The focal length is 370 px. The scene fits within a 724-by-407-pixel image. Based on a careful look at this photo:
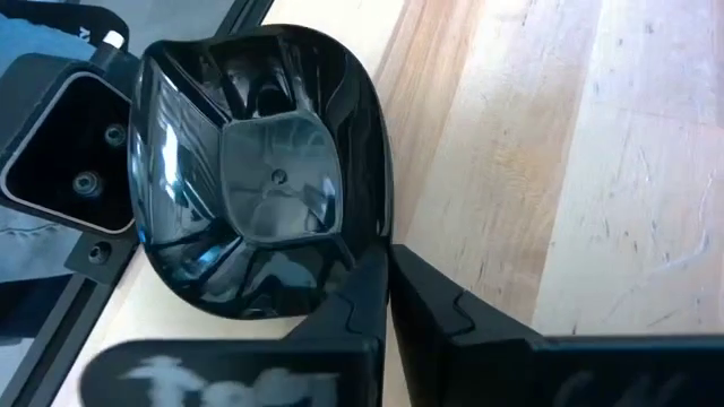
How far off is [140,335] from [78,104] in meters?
0.078

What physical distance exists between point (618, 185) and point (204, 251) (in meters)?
0.135

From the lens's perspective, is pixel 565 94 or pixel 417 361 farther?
pixel 565 94

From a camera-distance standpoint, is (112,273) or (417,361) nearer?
(417,361)

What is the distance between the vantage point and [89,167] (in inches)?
4.48

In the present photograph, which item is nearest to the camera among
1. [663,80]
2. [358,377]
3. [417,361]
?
[358,377]

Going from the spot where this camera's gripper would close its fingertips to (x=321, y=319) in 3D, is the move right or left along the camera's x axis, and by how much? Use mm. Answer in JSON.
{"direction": "left", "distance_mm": 17}

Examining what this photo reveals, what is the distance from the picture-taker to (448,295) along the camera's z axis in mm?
74

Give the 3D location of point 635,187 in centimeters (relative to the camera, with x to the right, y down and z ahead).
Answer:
(8.8, -0.5, 11.8)

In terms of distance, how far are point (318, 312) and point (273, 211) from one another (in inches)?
2.46

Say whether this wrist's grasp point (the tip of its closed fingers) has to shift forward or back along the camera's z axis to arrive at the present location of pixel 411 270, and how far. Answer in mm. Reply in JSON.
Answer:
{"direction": "back", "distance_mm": 22}

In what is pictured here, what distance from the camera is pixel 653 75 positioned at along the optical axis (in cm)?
13.0

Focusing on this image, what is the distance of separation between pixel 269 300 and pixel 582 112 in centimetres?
12.4

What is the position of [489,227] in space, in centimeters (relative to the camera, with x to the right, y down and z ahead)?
(4.2, 0.8, 12.1)

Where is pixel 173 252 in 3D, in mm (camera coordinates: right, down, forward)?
(-58, 15, 114)

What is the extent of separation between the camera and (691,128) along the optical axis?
12.1cm

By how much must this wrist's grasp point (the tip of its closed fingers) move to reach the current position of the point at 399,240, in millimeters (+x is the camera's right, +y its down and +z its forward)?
(3, -6, 15)

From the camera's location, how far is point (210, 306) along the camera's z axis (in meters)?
0.113

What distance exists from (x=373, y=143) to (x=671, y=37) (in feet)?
0.388

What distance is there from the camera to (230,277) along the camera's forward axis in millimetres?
116

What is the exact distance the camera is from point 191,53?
0.119m

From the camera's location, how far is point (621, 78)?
0.132m

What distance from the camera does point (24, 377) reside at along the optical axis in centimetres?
13.0

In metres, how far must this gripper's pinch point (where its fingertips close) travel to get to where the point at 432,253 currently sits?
0.018

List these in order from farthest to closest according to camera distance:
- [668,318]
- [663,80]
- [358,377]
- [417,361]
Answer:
[663,80]
[668,318]
[417,361]
[358,377]
